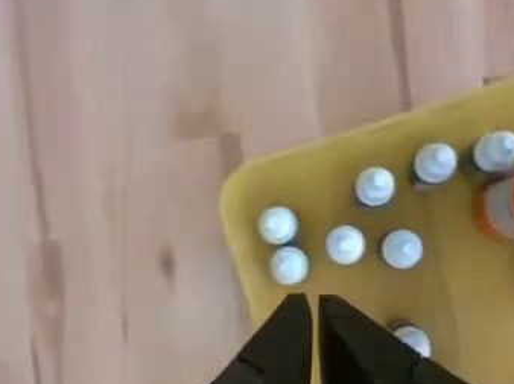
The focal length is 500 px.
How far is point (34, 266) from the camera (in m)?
0.282
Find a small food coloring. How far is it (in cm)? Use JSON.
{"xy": [345, 246], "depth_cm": 22.6}
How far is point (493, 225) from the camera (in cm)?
23.5
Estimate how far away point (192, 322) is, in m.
0.272
